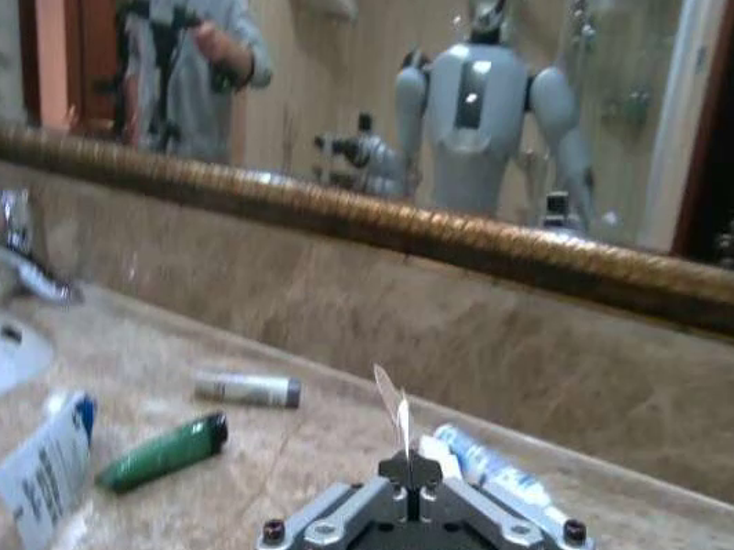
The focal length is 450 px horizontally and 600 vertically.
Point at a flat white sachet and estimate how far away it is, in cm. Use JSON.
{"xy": [44, 470], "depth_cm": 29.9}
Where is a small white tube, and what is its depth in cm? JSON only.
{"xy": [246, 389], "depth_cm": 48.7}
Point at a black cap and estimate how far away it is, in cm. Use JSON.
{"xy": [220, 429], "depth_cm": 39.8}
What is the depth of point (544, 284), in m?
0.494
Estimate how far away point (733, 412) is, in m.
0.445
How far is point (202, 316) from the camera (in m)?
0.653
